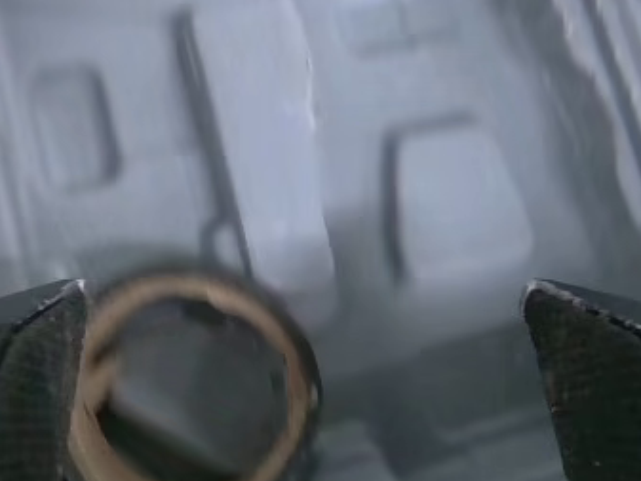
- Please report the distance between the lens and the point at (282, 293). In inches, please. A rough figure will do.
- 5 inches.
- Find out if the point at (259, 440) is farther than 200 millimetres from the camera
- No.
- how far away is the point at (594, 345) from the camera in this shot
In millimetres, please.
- 90 millimetres.
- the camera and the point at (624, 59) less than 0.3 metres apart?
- Yes.
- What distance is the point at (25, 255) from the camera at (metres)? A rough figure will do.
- It's 0.12 metres away.
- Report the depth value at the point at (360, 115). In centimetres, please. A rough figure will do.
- 14 centimetres.
